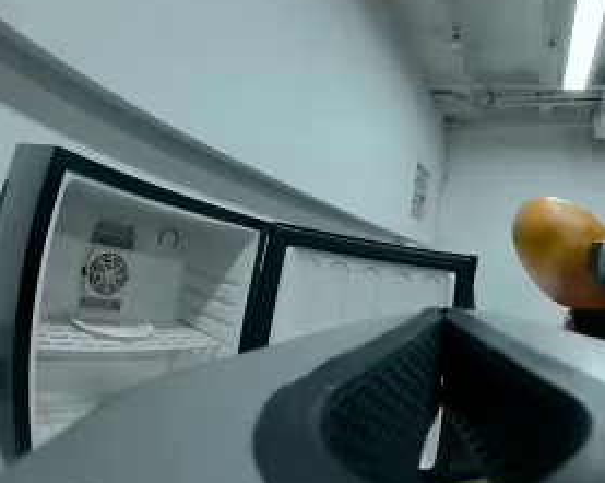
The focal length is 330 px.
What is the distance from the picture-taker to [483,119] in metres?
3.285

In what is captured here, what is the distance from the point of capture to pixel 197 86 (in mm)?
1196

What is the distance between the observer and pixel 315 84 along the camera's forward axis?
167.3cm

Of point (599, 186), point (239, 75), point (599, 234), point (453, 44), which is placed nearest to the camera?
point (599, 234)

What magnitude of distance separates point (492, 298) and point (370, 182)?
2.046 meters

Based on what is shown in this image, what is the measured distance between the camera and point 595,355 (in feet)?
0.194

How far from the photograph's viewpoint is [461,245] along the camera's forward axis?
11.270 feet

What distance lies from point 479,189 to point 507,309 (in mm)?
1383

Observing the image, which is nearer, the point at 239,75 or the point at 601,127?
the point at 239,75

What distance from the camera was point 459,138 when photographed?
11.449ft

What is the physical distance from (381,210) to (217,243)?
1919 millimetres

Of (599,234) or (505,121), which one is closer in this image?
(599,234)

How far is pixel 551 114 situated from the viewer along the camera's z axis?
9.061 ft

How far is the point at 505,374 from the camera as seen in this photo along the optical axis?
74mm

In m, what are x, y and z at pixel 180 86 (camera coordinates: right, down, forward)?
(-0.467, -0.518, 1.146)

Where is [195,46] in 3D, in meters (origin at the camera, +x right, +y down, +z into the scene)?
(-0.440, -0.673, 1.132)

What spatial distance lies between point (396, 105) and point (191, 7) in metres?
1.820

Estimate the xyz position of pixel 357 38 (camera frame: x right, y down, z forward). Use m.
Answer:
(0.274, -1.277, 1.837)

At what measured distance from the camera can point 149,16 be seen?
3.194 feet

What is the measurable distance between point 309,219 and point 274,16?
45.93 inches

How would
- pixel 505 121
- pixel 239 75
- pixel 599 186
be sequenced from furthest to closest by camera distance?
1. pixel 505 121
2. pixel 599 186
3. pixel 239 75

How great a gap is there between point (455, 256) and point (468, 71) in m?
2.752

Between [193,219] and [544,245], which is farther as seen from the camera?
[193,219]
